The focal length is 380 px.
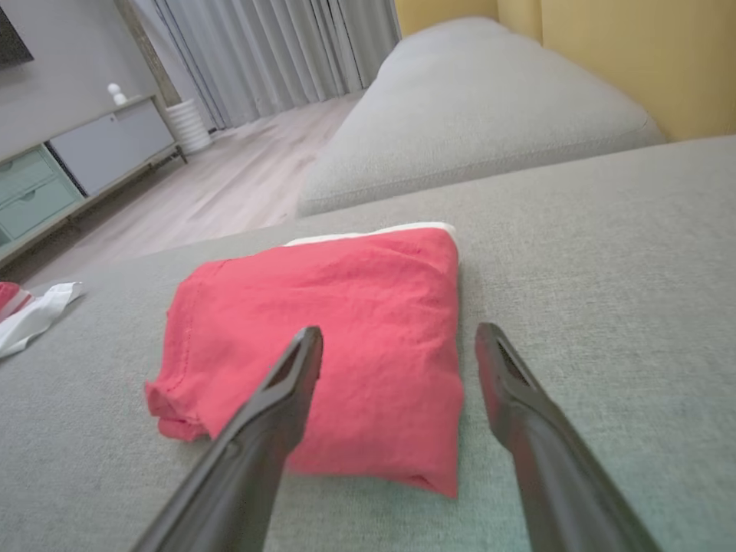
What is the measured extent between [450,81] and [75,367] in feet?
2.693

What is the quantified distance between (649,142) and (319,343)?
1.891 ft

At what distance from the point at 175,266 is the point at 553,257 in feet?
1.207

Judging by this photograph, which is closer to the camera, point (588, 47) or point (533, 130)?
point (533, 130)

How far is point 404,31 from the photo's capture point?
8.129 ft

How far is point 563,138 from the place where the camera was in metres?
0.498

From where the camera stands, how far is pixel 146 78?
3.178 metres

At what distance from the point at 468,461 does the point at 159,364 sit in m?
0.217

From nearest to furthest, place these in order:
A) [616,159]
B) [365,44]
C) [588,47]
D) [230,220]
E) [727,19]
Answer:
[616,159] → [727,19] → [588,47] → [230,220] → [365,44]

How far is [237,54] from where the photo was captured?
3527 millimetres

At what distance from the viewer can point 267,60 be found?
3519 millimetres

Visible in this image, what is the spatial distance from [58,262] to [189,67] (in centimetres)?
248.3

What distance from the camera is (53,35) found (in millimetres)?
2507

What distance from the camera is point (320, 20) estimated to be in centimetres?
327.1

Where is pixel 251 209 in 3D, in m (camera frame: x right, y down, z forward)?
(-0.510, -0.287, 1.722)

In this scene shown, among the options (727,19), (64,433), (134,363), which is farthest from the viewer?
(727,19)

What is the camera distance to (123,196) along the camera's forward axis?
8.886ft

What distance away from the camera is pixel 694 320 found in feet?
0.549

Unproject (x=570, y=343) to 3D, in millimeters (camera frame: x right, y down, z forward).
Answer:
(100, 33, 178)

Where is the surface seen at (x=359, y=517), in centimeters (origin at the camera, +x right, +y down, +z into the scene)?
(-0.4, 9.8, 14.5)

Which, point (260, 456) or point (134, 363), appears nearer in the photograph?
point (260, 456)

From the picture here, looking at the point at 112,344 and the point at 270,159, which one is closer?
the point at 112,344

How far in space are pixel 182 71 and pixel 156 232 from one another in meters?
2.464
